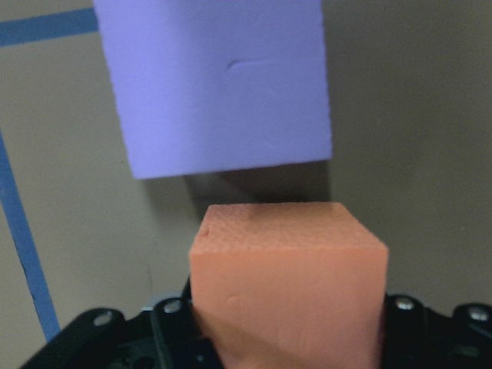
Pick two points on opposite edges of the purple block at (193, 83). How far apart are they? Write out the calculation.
Real size ≈ 5.8 cm
Edge pixels: (113, 90), (326, 72)
Size in pixels = √((326 - 113)² + (90 - 72)²) = 214 px
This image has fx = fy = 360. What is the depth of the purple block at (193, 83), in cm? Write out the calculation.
Distance from the camera = focal length · real size / size in pixels = 360 · 5.8 / 214 = 9.8 cm
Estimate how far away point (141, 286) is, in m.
0.170
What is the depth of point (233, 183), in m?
0.164
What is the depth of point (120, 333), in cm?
10.6
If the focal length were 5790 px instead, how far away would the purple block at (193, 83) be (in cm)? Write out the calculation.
Distance from the camera = focal length · real size / size in pixels = 5790 · 5.8 / 214 = 156.9 cm
